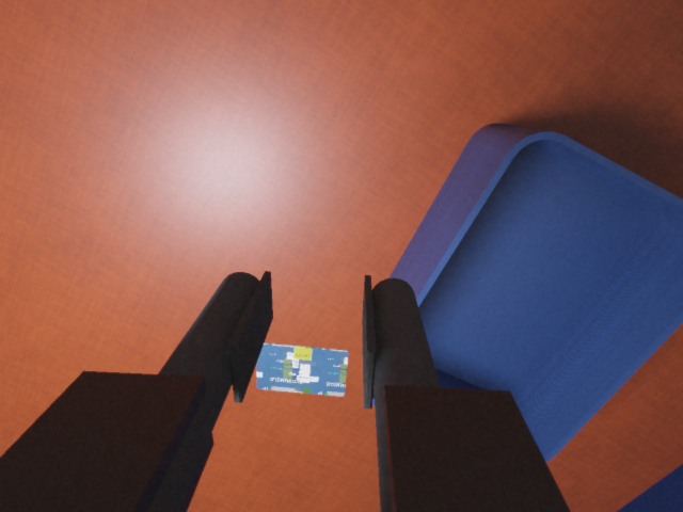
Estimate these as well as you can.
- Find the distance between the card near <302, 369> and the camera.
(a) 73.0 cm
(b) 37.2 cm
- b
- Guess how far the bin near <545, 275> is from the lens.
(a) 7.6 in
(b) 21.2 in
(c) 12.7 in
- c
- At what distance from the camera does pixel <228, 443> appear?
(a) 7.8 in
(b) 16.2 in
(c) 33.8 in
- b
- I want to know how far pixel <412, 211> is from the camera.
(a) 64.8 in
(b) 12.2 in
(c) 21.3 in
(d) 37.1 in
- b
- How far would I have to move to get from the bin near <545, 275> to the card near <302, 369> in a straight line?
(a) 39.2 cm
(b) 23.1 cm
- b
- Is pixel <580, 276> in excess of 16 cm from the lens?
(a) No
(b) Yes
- b
